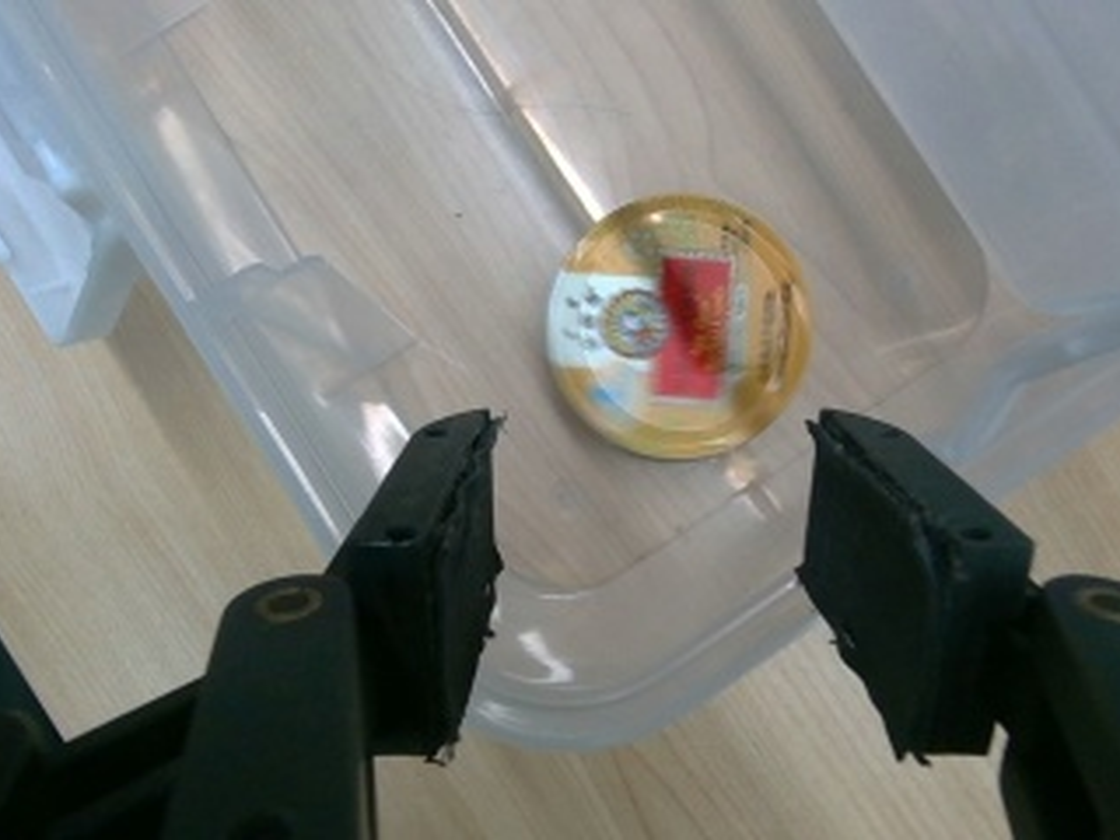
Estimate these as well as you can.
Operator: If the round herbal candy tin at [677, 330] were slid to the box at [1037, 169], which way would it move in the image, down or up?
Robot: up
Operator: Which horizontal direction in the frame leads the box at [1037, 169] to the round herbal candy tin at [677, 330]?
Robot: left
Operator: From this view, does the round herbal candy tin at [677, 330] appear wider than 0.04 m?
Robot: Yep
